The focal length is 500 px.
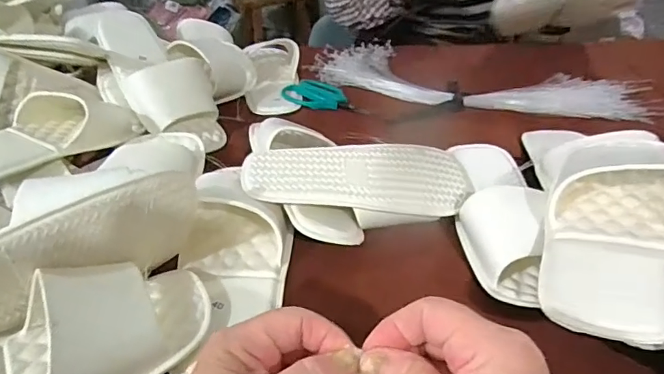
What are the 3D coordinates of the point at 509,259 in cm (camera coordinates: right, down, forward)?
(14.2, 6.1, 42.0)

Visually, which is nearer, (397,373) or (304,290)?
(397,373)

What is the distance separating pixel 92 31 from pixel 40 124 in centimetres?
16.4

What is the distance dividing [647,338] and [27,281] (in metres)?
0.420

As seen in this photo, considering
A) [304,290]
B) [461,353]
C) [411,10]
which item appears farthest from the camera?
[411,10]

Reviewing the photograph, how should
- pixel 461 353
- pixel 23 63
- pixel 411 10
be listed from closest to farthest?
pixel 461 353
pixel 23 63
pixel 411 10

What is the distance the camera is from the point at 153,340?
348 millimetres

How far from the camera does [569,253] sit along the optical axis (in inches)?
15.39

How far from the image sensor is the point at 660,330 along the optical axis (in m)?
0.318

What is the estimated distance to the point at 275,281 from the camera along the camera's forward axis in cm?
43.6

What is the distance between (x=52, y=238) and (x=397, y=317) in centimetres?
26.1

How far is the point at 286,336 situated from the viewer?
0.245m

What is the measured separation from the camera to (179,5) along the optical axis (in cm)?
224.0

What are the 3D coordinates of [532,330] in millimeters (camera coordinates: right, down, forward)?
(153, 112, 398)

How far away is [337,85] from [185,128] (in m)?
0.257

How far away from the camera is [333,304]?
42.9 centimetres

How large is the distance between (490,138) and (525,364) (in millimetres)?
490

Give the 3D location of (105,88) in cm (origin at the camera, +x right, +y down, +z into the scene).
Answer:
(-29.3, -12.5, 62.8)

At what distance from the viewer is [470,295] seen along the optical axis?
0.427 m

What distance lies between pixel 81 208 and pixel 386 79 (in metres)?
0.552

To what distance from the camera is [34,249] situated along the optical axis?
13.50 inches

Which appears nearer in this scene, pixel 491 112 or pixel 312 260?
pixel 312 260

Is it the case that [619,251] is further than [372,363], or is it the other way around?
[619,251]
